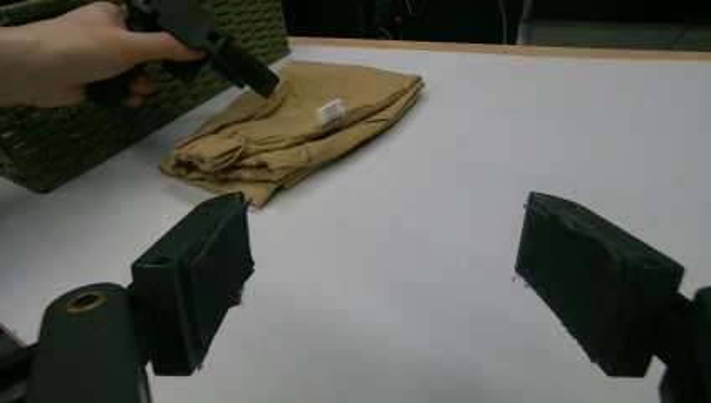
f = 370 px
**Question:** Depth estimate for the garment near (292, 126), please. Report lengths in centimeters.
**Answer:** 31.5 centimeters

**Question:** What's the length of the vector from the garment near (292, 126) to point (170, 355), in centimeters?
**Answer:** 26.3 centimeters

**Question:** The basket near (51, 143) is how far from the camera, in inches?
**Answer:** 12.3 inches

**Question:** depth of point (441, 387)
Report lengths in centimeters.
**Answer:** 15.5 centimeters

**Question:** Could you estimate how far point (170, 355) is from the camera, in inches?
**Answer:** 2.8 inches

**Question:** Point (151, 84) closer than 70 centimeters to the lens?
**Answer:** yep

